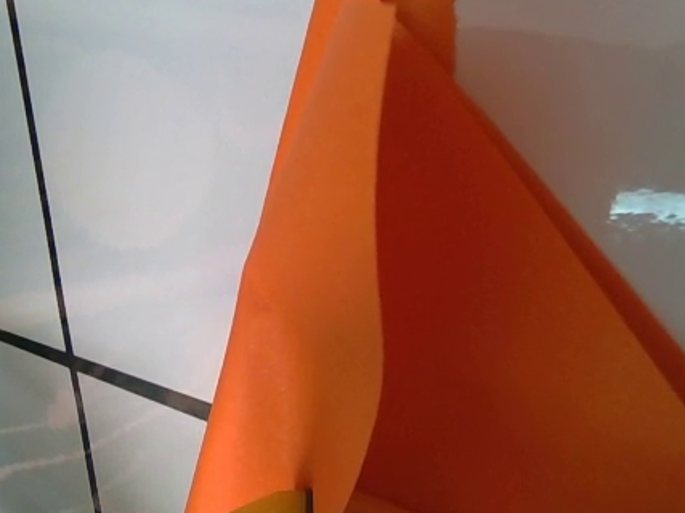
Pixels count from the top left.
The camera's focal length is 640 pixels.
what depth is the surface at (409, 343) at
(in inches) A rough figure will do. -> 3 inches or so.
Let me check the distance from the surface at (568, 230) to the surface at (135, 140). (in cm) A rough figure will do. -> Roughly 8 centimetres.
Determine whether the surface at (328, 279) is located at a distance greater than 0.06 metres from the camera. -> yes
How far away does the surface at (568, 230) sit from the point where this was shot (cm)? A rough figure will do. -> 6 centimetres from the camera.
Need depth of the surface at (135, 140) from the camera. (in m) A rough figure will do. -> Estimated at 0.11 metres.
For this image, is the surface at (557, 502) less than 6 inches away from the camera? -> yes
